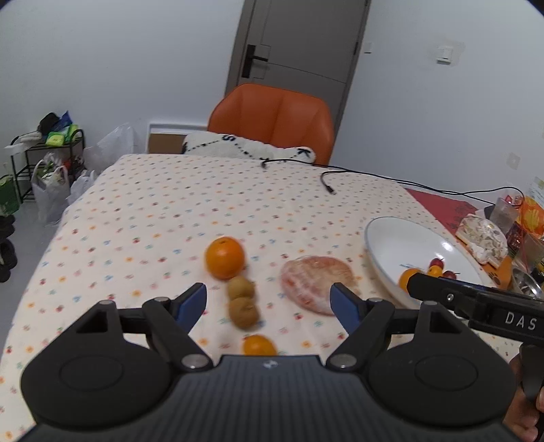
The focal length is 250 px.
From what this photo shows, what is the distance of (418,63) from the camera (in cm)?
97.9

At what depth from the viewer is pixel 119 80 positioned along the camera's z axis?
1.25m

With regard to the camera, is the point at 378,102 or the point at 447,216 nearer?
the point at 447,216

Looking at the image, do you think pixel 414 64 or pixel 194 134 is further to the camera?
pixel 414 64

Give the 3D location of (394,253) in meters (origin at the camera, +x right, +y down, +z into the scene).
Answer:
(0.184, 0.039, 0.340)

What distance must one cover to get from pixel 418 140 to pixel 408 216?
0.85m

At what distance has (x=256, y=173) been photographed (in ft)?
1.63

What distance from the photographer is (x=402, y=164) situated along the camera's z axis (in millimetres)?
1204

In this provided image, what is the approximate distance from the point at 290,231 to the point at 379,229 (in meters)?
0.13

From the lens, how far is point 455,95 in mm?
807

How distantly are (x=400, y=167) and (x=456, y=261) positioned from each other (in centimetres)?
106.4

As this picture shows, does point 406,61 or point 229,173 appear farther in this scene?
point 406,61

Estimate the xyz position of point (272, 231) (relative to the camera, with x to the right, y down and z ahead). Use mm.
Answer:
(3, 6, 341)

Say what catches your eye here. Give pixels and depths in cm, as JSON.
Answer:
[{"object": "dotted tablecloth", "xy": [143, 211], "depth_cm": 31.8}]

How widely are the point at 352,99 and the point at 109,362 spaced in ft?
6.43

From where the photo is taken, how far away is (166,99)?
1427 mm

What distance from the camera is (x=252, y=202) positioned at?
0.39m

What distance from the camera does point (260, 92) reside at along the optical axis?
908mm
